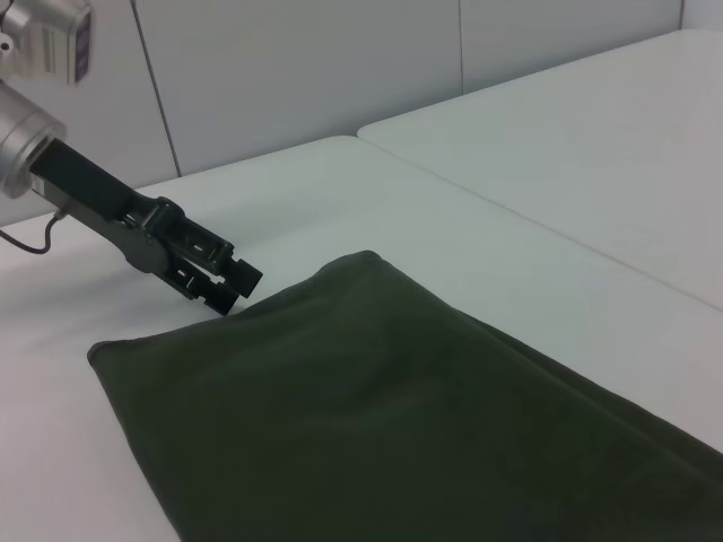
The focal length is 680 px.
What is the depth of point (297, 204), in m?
0.65
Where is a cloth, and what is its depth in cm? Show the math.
Location: (350, 411)
Endpoints: (109, 397), (619, 397)
Apparent size = 619 - 109 = 510 px
Physical size: about 29.4 cm
Distance = focal length * physical size / apparent size = 680 * 29.4 / 510 = 39.2 cm
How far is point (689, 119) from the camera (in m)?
0.72
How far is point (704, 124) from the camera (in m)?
0.70
